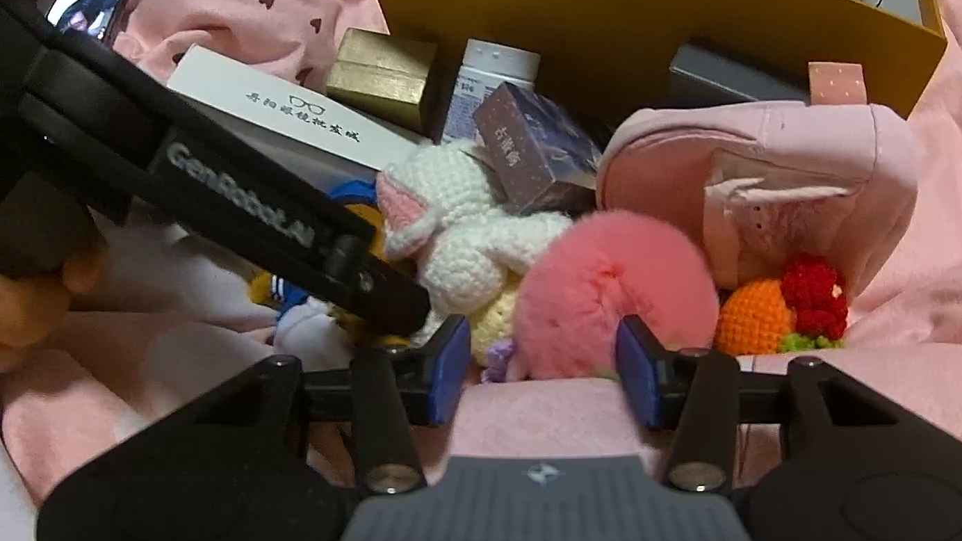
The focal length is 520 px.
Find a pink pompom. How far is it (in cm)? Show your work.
Pixel: (611, 286)
Edges: (518, 298), (714, 288)
Span in pixels = √((714 - 518)² + (298 - 288)²) = 196 px
Physical span ≈ 7.0 cm
Distance = focal length × physical span / span in pixels = 520 × 7.0 / 196 = 18.6 cm
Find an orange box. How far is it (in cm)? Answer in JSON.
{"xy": [653, 14], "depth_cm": 21.5}
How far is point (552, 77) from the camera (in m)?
0.28
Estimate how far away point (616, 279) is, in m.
0.17
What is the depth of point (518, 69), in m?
0.25
